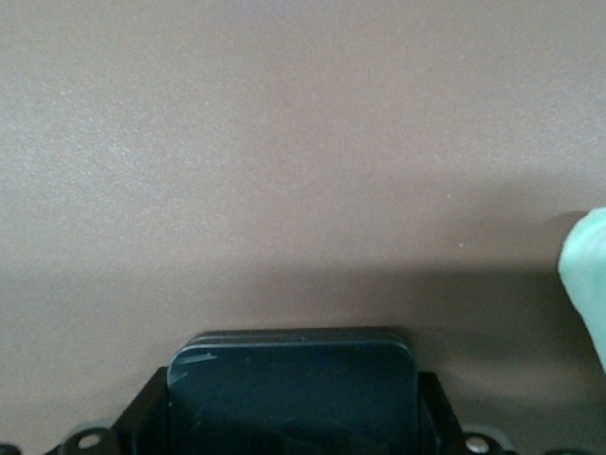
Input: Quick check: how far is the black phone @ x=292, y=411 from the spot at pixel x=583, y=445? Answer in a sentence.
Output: My estimate is 9.7 centimetres.
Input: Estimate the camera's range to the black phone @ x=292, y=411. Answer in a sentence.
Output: The depth is 13.5 centimetres.
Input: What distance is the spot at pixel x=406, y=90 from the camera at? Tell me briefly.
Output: Estimated at 15.1 centimetres.
